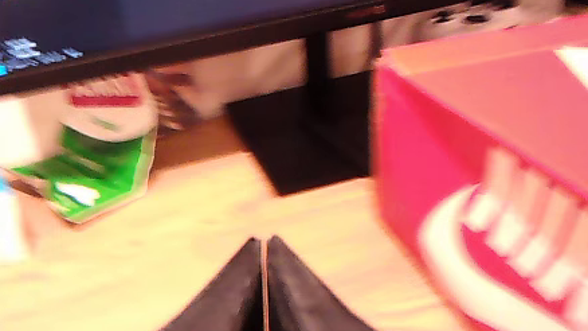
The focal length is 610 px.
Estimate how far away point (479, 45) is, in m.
0.38
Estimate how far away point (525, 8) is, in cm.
64.0
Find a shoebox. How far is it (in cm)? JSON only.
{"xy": [518, 137], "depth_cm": 27.7}
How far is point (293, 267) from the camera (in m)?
0.12
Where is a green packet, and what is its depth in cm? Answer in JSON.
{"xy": [91, 178], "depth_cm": 50.4}
